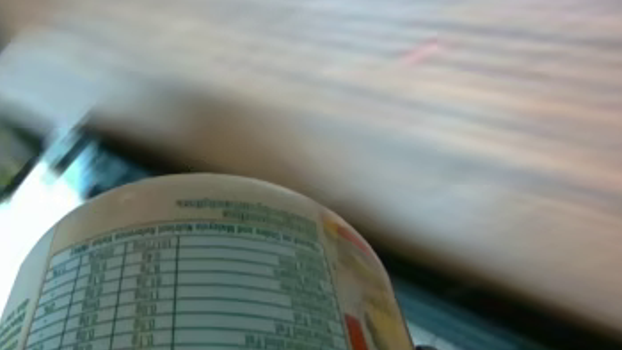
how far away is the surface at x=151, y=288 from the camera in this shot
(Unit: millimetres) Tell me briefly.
The camera sees the surface at x=151, y=288 at a depth of 68 millimetres.
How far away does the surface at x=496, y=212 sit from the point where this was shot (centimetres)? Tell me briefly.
Looking through the camera, the surface at x=496, y=212 is about 21.5 centimetres away.
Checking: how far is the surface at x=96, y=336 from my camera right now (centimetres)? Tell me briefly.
In this image, the depth of the surface at x=96, y=336 is roughly 6.4 centimetres.
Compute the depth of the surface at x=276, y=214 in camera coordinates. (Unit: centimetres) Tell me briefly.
The surface at x=276, y=214 has a depth from the camera of 8.3 centimetres.
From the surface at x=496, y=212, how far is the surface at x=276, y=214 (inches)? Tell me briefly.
As the crow flies, the surface at x=496, y=212 to the surface at x=276, y=214 is 5.9 inches.
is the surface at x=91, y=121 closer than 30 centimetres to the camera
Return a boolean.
false
